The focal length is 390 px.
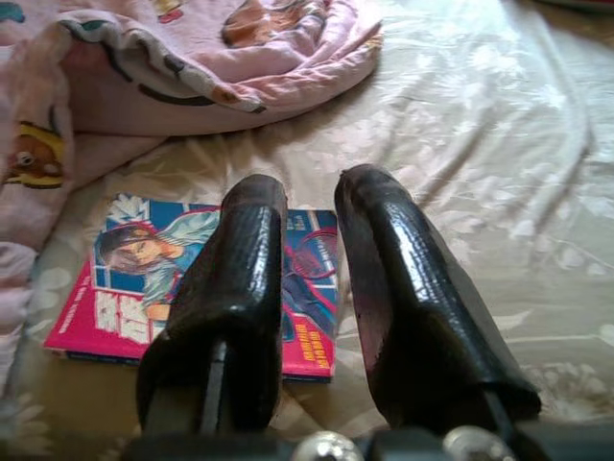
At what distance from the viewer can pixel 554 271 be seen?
0.344m

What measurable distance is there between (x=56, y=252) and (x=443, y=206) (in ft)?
1.198

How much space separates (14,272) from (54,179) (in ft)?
0.289

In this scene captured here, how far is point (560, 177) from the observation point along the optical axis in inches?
16.55

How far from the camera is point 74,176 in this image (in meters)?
0.364

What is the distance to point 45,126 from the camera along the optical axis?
33.4 cm

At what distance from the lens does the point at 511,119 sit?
487mm

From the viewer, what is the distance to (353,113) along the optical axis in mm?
477

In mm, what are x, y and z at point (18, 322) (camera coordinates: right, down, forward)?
(-216, 73, 292)

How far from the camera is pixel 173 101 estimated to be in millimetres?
390

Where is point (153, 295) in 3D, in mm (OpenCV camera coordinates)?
(-118, 54, 301)

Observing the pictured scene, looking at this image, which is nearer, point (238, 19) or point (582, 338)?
point (582, 338)

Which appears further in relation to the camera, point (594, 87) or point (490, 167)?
point (594, 87)

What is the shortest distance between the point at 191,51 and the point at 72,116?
0.221 m

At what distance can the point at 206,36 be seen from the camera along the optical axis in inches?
22.35

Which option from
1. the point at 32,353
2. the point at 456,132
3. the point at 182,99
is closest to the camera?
the point at 32,353

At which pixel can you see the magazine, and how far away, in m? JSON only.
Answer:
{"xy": [143, 279], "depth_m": 0.310}

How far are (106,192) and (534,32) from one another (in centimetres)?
71.5
